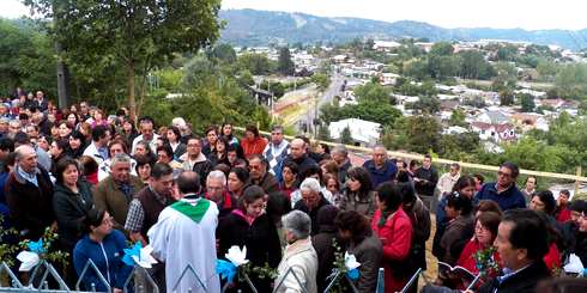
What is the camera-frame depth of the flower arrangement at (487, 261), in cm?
318.8
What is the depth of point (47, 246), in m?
3.44
